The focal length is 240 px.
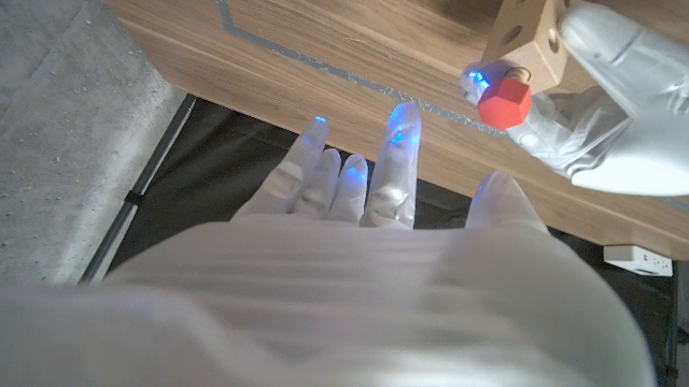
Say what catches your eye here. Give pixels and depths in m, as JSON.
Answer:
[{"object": "red-headed screw", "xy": [504, 104], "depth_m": 0.121}]

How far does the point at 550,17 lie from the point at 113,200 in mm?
763

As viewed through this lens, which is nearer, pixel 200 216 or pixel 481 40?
pixel 481 40

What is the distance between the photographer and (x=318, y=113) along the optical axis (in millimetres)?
514

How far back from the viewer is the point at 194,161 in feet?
1.94

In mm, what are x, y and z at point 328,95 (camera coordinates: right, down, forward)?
(-37, -184, 450)

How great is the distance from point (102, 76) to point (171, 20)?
0.641ft

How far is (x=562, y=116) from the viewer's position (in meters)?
0.17

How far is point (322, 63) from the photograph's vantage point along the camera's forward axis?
0.39 metres

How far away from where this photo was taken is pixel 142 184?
1.848ft

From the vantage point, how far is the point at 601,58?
0.12 m

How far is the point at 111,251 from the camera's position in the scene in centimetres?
53.1

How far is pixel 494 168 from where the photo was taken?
51.4 cm

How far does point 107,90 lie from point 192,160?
0.18 meters

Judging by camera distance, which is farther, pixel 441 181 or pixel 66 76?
pixel 441 181

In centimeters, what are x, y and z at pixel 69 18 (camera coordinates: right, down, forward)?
(-44.1, -26.8, 38.2)

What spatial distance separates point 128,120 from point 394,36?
0.60 m

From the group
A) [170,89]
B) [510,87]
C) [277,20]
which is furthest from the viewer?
[170,89]
